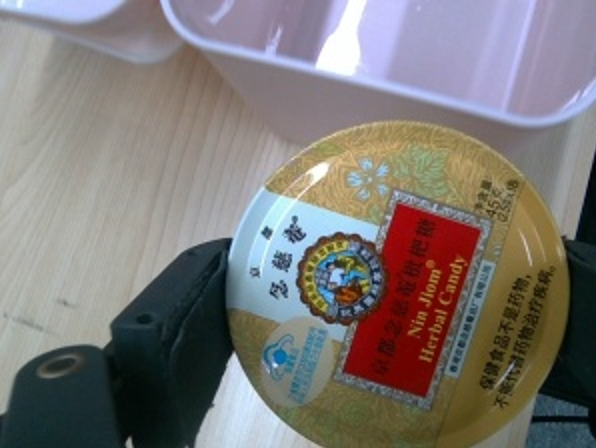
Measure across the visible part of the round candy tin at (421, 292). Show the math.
Actual size ≈ 6.6 cm
Edge pixels: (229, 292), (567, 292)
Apparent size = 567 - 229 = 338 px
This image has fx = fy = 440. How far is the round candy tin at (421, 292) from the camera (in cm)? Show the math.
Depth = focal length * actual size / apparent size = 440 * 6.6 / 338 = 8.6 cm
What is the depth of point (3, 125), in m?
0.29
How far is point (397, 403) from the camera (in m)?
0.09
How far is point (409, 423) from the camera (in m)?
0.09
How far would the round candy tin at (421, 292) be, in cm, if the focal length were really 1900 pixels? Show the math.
Depth = focal length * actual size / apparent size = 1900 * 6.6 / 338 = 37.1 cm
